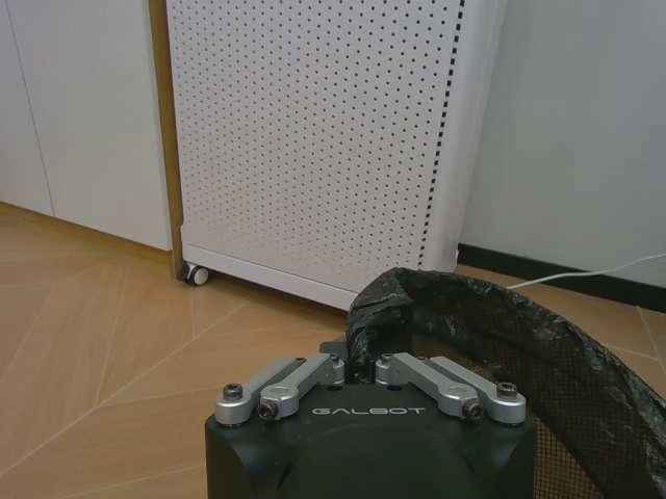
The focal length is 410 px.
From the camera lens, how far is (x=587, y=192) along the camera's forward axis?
0.95 m

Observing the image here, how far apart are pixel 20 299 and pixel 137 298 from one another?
22.6 centimetres

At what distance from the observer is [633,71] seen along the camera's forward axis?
0.84 metres

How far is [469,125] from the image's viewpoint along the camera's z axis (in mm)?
642

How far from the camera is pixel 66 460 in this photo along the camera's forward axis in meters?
0.50

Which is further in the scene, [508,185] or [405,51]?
[508,185]

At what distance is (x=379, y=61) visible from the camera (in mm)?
593

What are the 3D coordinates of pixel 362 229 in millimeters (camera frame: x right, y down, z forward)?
(47, -43, 696)

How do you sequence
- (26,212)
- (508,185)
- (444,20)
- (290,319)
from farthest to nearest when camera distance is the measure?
(26,212)
(508,185)
(290,319)
(444,20)

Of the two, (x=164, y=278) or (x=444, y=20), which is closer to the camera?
(x=444, y=20)

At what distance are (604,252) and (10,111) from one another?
57.83 inches

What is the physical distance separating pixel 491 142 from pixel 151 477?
967 millimetres

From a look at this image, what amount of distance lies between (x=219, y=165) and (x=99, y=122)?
0.31 meters

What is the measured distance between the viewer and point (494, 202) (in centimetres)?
105.1

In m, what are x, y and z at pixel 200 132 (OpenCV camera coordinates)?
(-0.258, -0.233, 0.779)

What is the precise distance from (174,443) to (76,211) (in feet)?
2.40

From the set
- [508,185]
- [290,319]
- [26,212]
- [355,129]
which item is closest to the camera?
[355,129]

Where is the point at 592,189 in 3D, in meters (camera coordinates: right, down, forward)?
(0.599, -0.150, 0.945)

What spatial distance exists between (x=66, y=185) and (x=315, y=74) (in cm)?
72.6

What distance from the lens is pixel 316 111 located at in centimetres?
66.1

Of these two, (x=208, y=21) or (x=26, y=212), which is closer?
(x=208, y=21)

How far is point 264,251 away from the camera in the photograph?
80.7cm

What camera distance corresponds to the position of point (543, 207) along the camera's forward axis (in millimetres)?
1004
